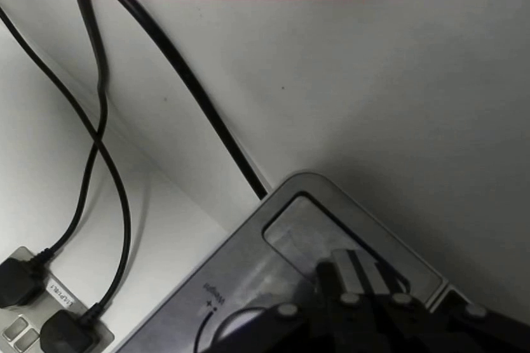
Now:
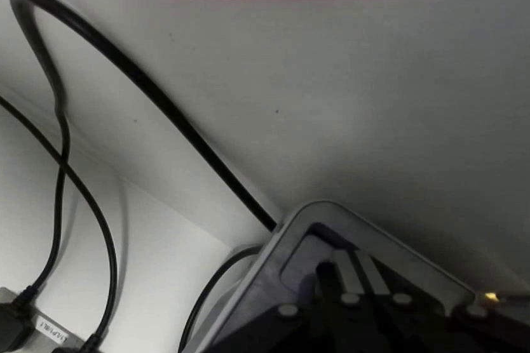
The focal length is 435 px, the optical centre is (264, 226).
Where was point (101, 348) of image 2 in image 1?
[102, 318]
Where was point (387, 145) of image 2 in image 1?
[371, 125]
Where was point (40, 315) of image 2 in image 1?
[52, 278]
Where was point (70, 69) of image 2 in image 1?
[116, 47]
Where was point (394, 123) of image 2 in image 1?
[375, 102]
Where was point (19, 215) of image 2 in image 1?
[49, 183]
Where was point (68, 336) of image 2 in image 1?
[74, 301]
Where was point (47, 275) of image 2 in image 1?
[65, 242]
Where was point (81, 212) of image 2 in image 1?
[106, 190]
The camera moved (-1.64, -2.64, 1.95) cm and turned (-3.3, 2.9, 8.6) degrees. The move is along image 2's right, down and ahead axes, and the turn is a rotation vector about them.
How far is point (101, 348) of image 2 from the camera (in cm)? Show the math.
Match in image 1: (102, 318)
Lens distortion: small
Corrected for the turn = (102, 318) rotated by (3.3, -2.9, -8.6) degrees = (93, 319)
Parallax in y = 319 - 348 = -29 px
Pixels from centre = 319 - 226 = 93 px
Depth = (focal length * move down - pixels from centre * move ahead) / parallax = (435 * (-2.64) - 93 * 1.95) / (-29) = (-1148.4 - 181.35) / (-29) = -1329.75 / (-29) = 45.9 cm
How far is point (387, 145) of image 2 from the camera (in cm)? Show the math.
Match in image 1: (371, 125)
Lens distortion: small
Corrected for the turn = (371, 125) rotated by (3.3, -2.9, -8.6) degrees = (331, 86)
Parallax in y = 86 - 145 = -59 px
Pixels from centre = 86 - 226 = -140 px
Depth = (focal length * move down - pixels from centre * move ahead) / parallax = (435 * (-2.64) - (-140) * 1.95) / (-59) = (-1148.4 - (-273)) / (-59) = -875.4 / (-59) = 14.8 cm
